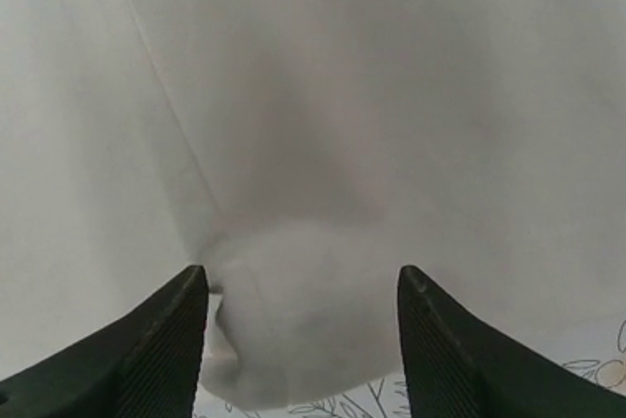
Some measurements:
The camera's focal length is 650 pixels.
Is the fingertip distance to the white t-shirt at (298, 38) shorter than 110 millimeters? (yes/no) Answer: Yes.
